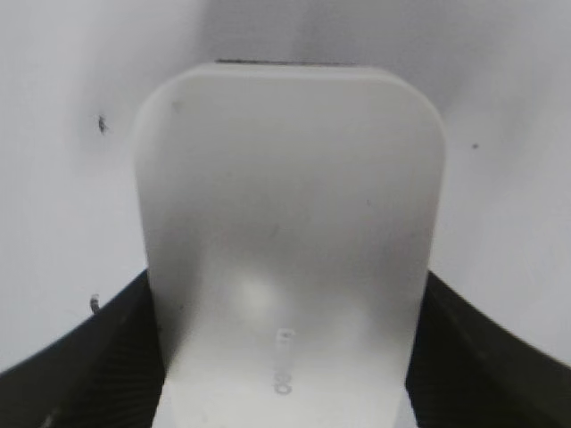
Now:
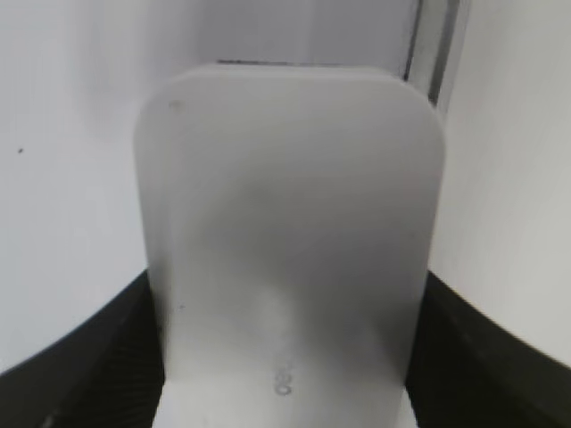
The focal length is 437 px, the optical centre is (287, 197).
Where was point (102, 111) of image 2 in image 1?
[498, 122]
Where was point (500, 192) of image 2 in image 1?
out of view
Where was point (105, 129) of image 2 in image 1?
[492, 138]
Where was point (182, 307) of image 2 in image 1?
moved
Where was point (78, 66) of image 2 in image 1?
[502, 76]
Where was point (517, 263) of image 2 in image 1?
out of view
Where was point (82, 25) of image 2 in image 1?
[525, 41]
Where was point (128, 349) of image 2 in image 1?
on the gripper
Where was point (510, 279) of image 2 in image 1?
out of view
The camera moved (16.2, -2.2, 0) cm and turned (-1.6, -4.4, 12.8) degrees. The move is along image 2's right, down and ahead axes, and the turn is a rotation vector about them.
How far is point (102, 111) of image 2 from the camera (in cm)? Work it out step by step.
Same point in image 1: (498, 122)
Lens distortion: small
With the camera's turn undone = (498, 122) rotated by (1.6, 4.4, -12.8) degrees = (518, 55)
Disparity in x = 518 - 102 = 416 px
Pixels from centre = 518 - 287 = 231 px
Depth = (focal length * move right - pixels from centre * move ahead) / disparity = (437 * 16.2 - 231 * 0) / 416 = (7079.4 - 0) / 416 = 7079.4 / 416 = 17.0 cm
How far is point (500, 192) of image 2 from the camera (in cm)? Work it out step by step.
Same point in image 1: out of view, so can't triangulate
Depth by eye: about 20.3 cm
